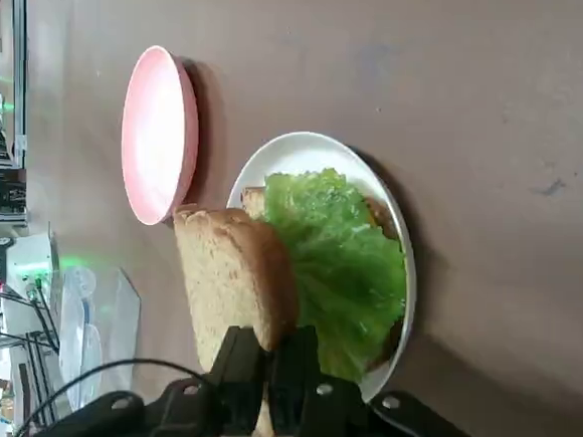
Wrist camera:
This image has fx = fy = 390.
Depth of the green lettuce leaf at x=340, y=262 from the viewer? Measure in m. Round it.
0.20 meters

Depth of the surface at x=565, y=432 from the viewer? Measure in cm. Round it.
16 centimeters

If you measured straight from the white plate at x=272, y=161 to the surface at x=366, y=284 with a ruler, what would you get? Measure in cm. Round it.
13 centimeters

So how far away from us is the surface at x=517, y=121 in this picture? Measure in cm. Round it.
17 centimeters

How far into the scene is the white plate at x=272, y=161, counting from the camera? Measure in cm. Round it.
29 centimeters

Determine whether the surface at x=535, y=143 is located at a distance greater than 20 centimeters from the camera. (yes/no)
no

